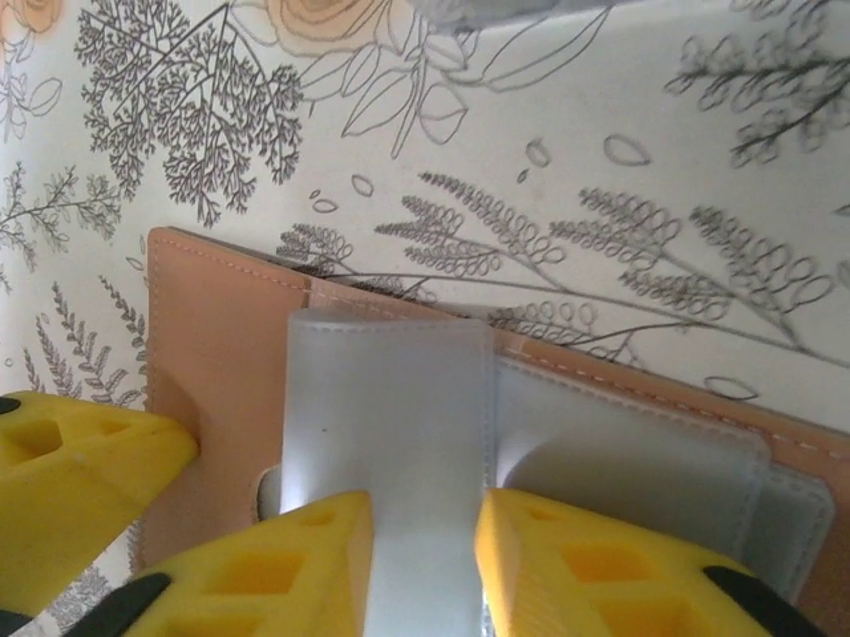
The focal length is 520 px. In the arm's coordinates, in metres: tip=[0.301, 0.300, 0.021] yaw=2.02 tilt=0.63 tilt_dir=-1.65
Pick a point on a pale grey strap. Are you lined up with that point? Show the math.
Pale grey strap: pixel (385, 412)
Where the gripper would land if lowered vertically: (435, 515)
Offset right in the image ≈ -0.008 m
Offset up in the image ≈ 0.018 m
Image right, in the arm's axes = (cos(yaw), sin(yaw)) = (cos(2.02), sin(2.02)) = (-0.434, 0.901)
Image up, in the arm's axes = (-sin(yaw), cos(yaw)) = (-0.901, -0.434)
Move = offset right × image right + offset up × image up = -0.008 × (-0.434, 0.901) + 0.018 × (-0.901, -0.434) = (-0.013, -0.015) m
New position = tip + move = (0.301, 0.300) + (-0.013, -0.015) = (0.288, 0.285) m
Distance to move = √((-0.013)² + (-0.015)²) = 0.01985 m
Lined up (within 0.02 m)? 0.01985 < 0.02, so yes
